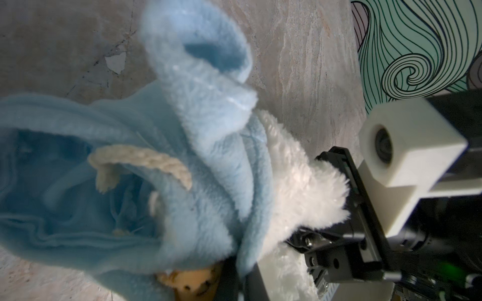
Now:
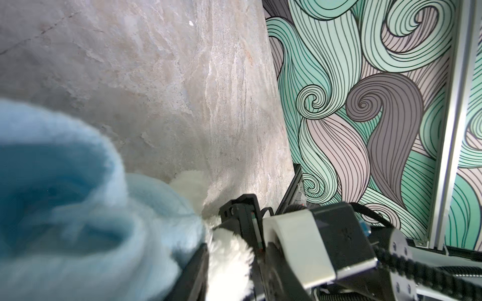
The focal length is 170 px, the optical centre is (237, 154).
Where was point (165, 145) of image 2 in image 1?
hidden
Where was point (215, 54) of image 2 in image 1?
[290, 26]
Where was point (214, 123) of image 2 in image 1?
[286, 99]
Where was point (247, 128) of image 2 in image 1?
[320, 107]
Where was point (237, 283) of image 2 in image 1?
moved
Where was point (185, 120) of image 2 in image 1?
[259, 94]
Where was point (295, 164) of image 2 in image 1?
hidden
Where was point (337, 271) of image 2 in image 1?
moved
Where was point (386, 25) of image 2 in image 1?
out of view
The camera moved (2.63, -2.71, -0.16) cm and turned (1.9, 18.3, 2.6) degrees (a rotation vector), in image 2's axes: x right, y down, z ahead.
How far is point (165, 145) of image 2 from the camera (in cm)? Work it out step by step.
Same point in image 1: hidden, so can't triangulate
Depth by eye ~ 23.0 cm
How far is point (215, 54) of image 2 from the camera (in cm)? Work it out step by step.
Same point in image 1: (290, 26)
Lens distortion: small, but non-square pixels can throw off triangulation
Depth by eye ~ 31.8 cm
